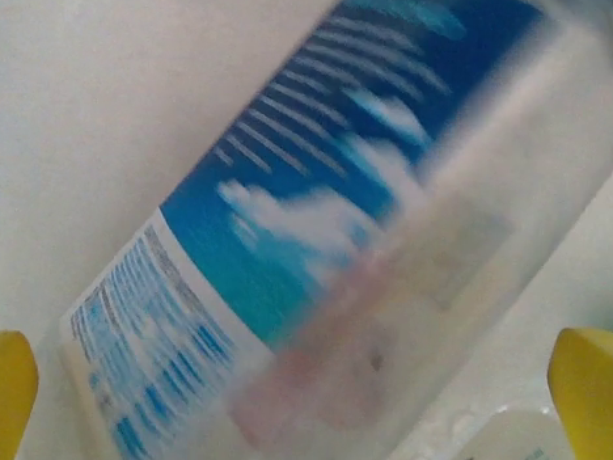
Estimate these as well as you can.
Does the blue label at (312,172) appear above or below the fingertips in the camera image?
Above.
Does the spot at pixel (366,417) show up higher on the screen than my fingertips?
No.
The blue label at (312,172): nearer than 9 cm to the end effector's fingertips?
Yes.
